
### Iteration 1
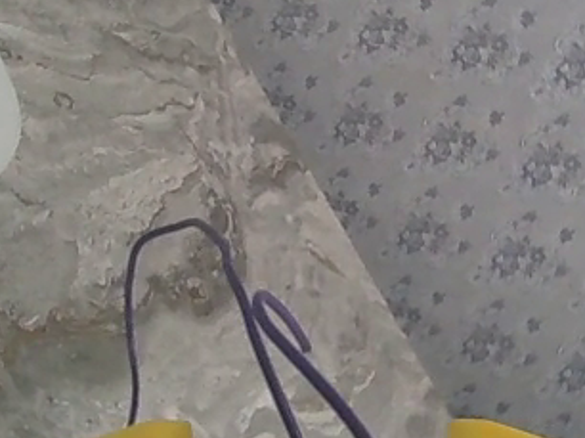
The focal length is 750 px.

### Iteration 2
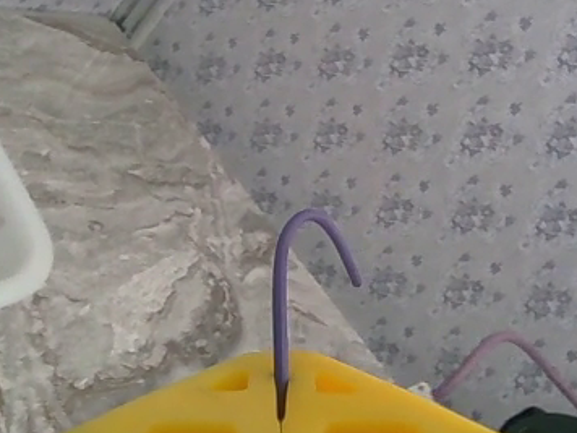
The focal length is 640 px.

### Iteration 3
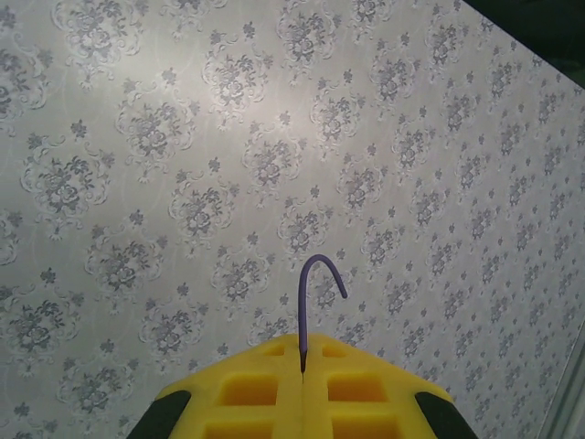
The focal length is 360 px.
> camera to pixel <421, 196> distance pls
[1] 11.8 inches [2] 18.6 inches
2
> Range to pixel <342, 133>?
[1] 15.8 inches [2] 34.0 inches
1
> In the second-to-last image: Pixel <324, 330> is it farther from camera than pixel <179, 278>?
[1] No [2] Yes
2
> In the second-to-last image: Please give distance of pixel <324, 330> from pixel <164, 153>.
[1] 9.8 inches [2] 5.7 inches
1
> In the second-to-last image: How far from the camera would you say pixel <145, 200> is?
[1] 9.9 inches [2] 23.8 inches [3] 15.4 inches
2
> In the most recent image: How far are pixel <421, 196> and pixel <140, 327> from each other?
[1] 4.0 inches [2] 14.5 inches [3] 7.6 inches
2
